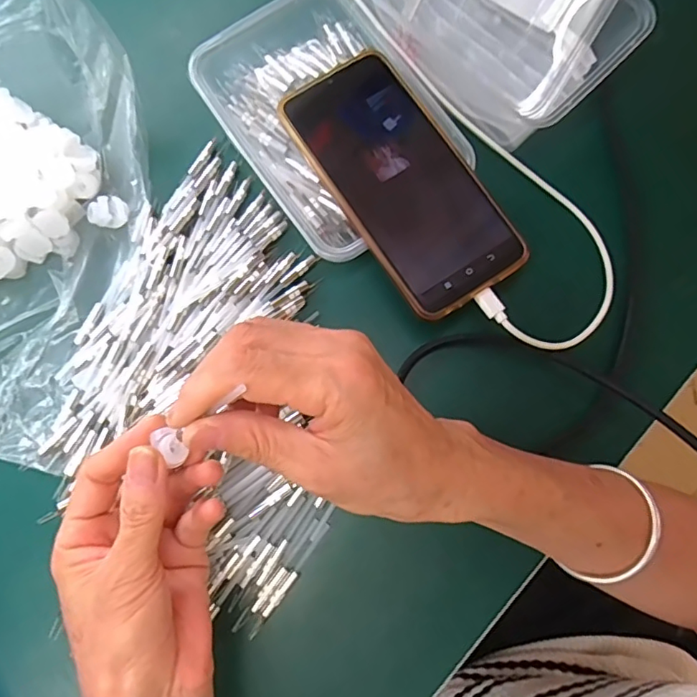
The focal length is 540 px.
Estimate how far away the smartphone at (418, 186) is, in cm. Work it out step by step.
Edge pixels: (323, 75), (479, 293)
Actual size across the view ≈ 16.0 cm
Apparent size = sqrt((479 - 323)^2 + (293 - 75)^2) = 268 px
Distance from the camera = focal length * actual size / apparent size = 540 * 16.0 / 268 = 32.2 cm
